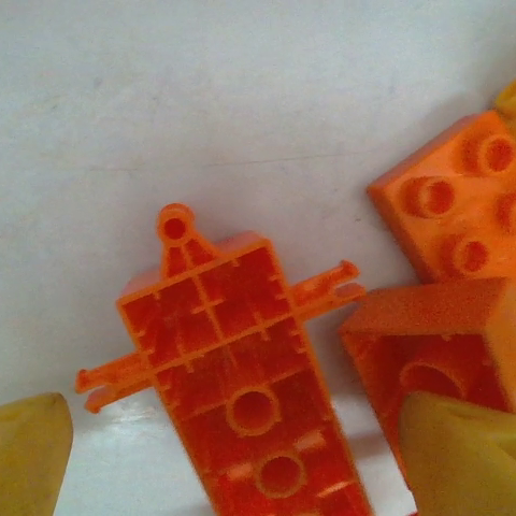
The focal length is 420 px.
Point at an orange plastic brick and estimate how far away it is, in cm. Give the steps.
Location: (215, 319)
Edge pixels: (207, 494), (283, 274)
Apparent size = sqrt((283 - 207)^2 + (494 - 274)^2) = 233 px
Physical size ≈ 4.8 cm
Distance from the camera = focal length * physical size / apparent size = 420 * 4.8 / 233 = 8.7 cm
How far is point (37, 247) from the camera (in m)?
0.099
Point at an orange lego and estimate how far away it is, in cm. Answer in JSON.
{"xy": [444, 330], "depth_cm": 8.1}
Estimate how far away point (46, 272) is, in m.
0.100
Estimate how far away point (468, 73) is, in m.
0.102
